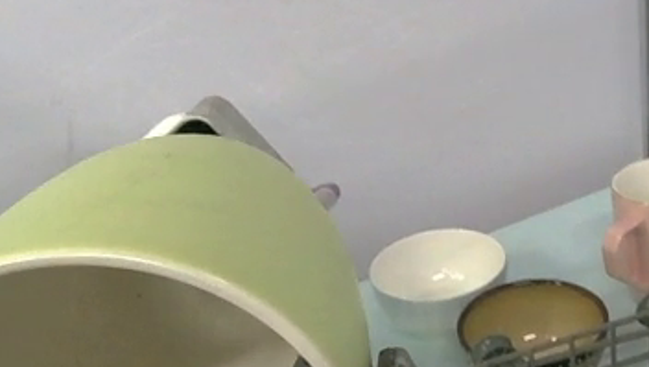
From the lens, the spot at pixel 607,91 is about 0.880 m away.
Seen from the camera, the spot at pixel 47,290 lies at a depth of 0.167 m.
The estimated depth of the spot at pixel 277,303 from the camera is 0.112 m.
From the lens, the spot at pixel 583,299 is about 0.601 m away.
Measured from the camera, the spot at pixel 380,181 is 0.822 m away.
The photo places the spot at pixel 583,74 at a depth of 0.865 m.
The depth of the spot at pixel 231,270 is 0.113 m.
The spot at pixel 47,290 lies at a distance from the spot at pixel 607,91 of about 0.814 m.
